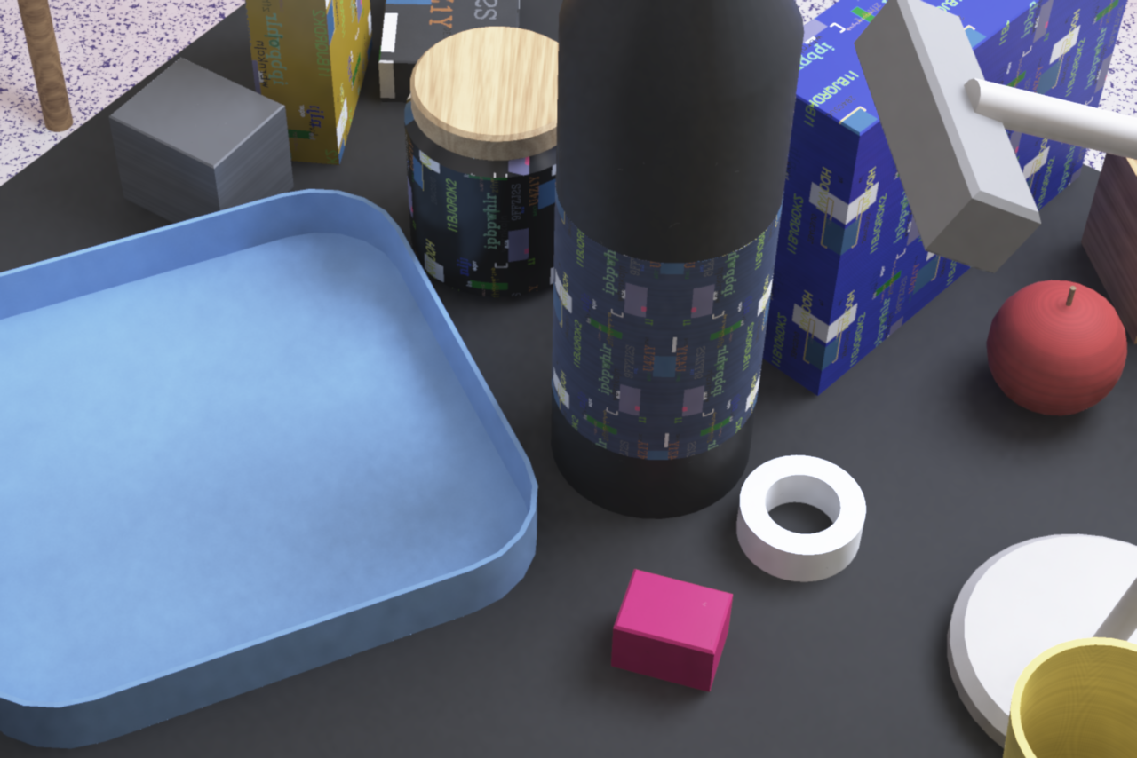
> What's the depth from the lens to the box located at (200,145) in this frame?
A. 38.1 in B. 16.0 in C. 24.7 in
A
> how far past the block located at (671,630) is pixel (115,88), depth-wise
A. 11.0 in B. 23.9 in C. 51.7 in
C
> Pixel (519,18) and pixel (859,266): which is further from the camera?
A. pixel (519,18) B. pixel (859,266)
A
